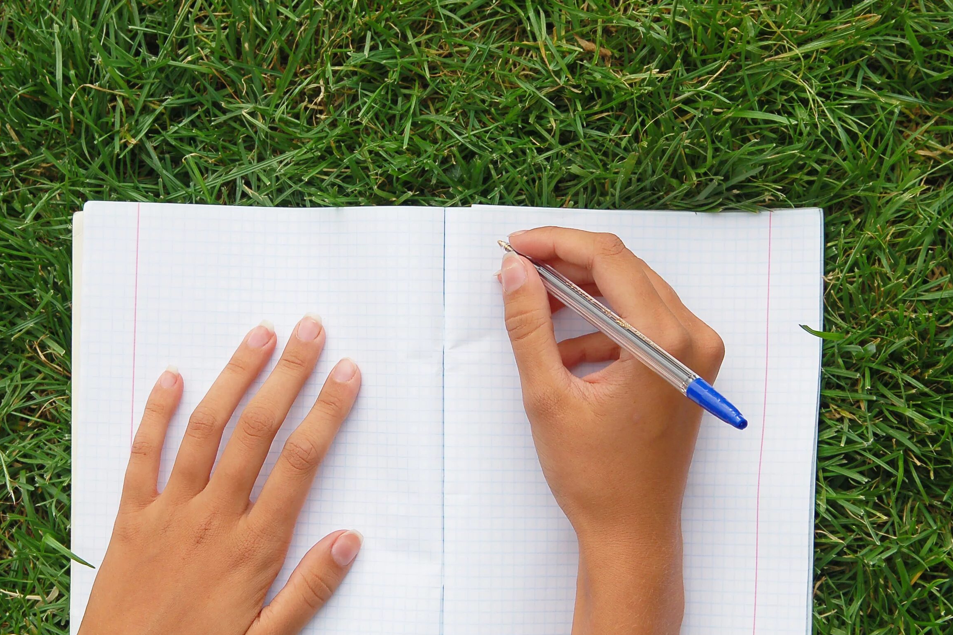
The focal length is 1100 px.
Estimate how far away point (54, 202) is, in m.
0.52
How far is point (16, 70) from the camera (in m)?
0.52
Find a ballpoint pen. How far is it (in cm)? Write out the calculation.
Pixel: (635, 341)
Edge pixels: (502, 239), (746, 425)
Span in pixels = √((746 − 502)² + (425 − 239)²) = 307 px
Real span ≈ 12.8 cm
Depth = focal length × real span / span in pixels = 1100 × 12.8 / 307 = 45.9 cm
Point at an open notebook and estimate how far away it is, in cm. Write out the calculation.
Pixel: (466, 431)
Edge pixels: (77, 320), (811, 529)
Span in pixels = √((811 − 77)² + (529 − 320)²) = 763 px
Real span ≈ 35.6 cm
Depth = focal length × real span / span in pixels = 1100 × 35.6 / 763 = 51.3 cm
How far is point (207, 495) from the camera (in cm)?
50.5
